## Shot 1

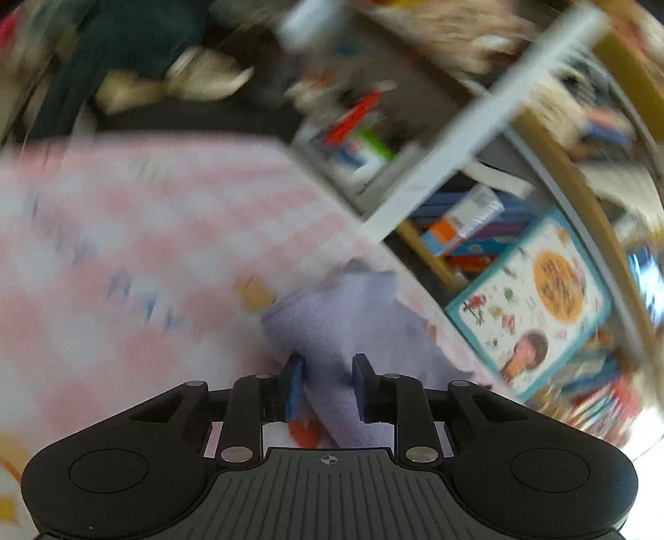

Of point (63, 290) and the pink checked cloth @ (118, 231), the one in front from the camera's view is point (63, 290).
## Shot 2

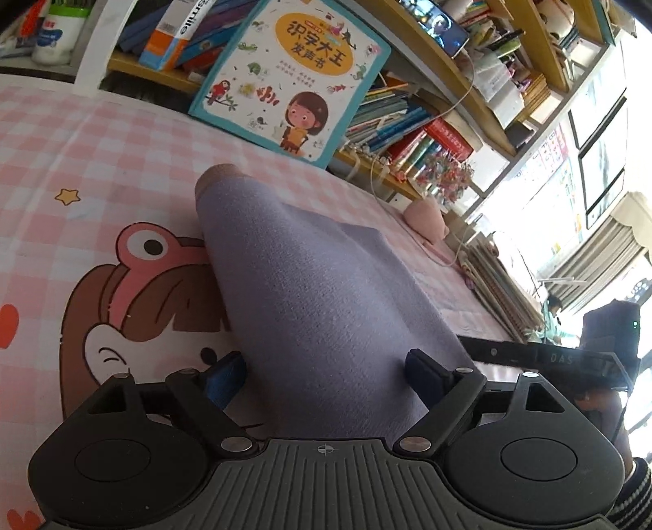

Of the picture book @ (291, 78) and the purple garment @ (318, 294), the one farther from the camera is the picture book.
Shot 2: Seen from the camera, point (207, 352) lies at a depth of 15 cm.
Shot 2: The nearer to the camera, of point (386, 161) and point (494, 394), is point (494, 394).
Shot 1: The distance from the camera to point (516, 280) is 46 cm.
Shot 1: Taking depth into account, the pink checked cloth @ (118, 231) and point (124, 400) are 11 cm apart.
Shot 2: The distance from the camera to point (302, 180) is 41 cm.
